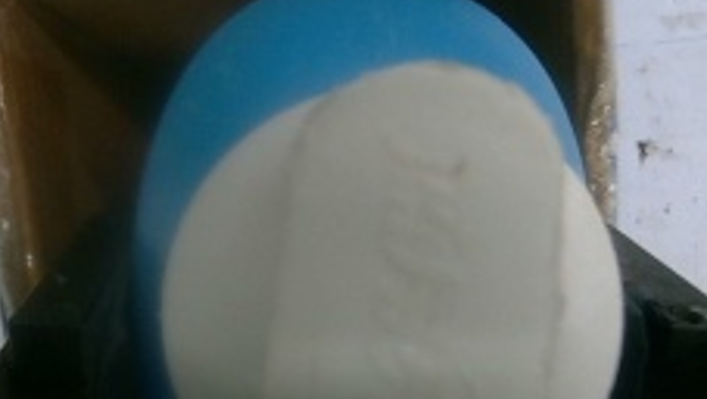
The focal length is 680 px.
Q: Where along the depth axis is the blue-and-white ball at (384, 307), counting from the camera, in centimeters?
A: It's 6.4 cm away.
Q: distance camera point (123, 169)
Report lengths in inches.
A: Around 6.1 in.
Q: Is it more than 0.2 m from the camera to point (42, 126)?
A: No.
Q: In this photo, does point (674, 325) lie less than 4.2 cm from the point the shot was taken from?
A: No.
